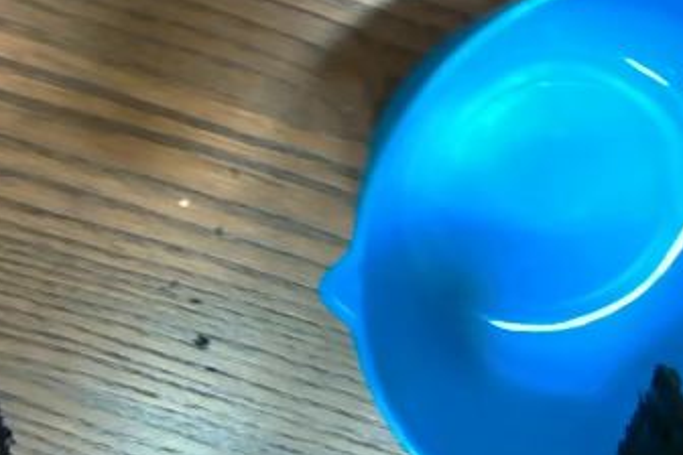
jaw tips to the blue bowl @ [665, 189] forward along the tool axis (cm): 4.9
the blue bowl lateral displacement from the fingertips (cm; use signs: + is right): 7.0
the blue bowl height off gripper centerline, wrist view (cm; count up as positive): 1.2
